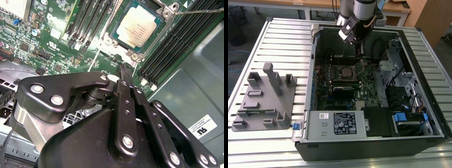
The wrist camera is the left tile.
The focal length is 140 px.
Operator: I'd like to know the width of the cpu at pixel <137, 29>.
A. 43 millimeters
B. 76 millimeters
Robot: A.
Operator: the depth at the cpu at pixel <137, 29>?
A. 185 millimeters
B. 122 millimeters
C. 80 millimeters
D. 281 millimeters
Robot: A.
